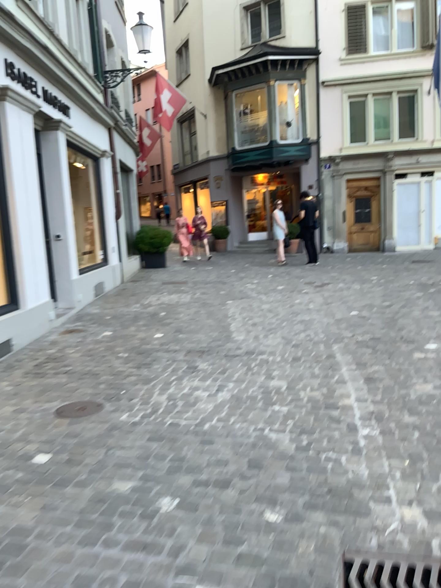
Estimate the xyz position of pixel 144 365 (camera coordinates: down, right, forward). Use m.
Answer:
(0.68, -0.66, 4.32)

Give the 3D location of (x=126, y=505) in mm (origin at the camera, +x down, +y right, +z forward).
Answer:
(1001, -429, 2252)

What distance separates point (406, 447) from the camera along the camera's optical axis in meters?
2.69

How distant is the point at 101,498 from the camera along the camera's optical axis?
2.31 m

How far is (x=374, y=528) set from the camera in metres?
2.05

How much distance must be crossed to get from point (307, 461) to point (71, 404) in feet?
5.73

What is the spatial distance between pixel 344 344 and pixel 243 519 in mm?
2940

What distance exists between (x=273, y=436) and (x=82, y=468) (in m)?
1.09

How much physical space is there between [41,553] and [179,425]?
127 cm

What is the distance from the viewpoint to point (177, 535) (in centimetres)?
203

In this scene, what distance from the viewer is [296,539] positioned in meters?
2.00

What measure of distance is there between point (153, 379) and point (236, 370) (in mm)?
704

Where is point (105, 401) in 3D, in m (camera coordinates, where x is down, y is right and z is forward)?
(0.82, -0.81, 3.50)

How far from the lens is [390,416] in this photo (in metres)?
3.12

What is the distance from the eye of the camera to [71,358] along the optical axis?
4.55m

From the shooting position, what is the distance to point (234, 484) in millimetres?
2406

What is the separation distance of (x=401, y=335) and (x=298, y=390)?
1872 mm

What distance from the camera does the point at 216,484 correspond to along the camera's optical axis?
2.41 m
